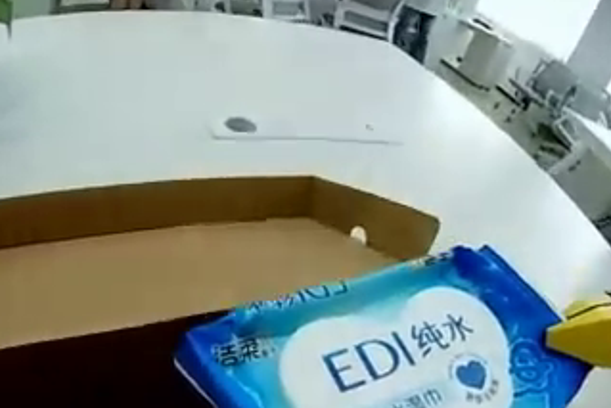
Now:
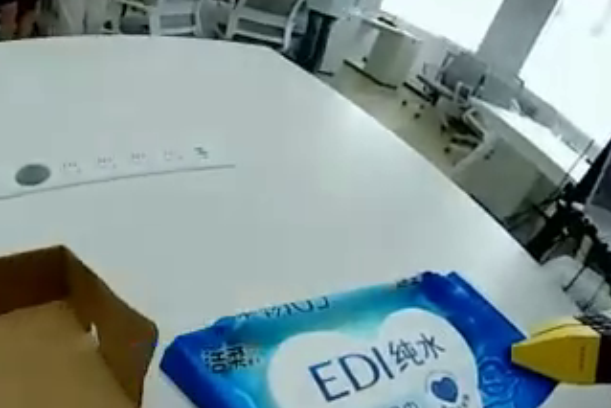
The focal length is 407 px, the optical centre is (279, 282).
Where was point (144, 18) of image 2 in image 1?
[254, 2]
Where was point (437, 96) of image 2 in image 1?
[528, 102]
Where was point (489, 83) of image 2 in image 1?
[579, 94]
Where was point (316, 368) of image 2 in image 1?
moved
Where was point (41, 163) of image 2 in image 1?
[242, 117]
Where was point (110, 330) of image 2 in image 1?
[385, 228]
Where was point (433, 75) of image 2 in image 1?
[525, 81]
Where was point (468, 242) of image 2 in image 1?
[567, 230]
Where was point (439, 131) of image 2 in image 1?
[529, 137]
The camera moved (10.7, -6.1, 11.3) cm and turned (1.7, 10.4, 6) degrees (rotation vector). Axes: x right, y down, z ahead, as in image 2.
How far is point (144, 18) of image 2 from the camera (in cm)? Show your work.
Same point in image 1: (254, 2)
Lens distortion: too large to triangulate
Estimated depth ≈ 190.2 cm
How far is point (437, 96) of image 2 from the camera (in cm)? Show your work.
Same point in image 1: (528, 102)
Lens distortion: too large to triangulate
Estimated depth ≈ 404.8 cm
